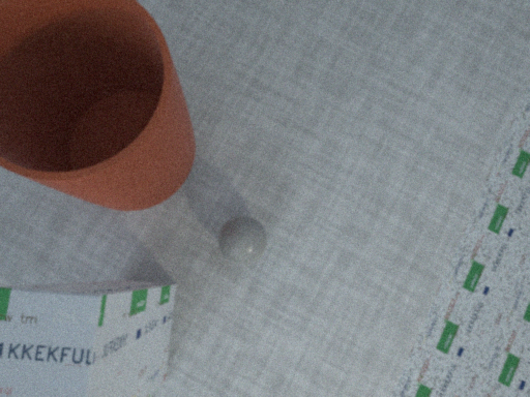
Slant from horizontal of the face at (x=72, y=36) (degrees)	89
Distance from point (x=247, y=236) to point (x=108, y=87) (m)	0.178
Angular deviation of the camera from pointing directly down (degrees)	10
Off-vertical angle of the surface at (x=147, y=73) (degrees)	2
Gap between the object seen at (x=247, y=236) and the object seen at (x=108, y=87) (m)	0.050
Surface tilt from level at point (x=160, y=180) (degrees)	88
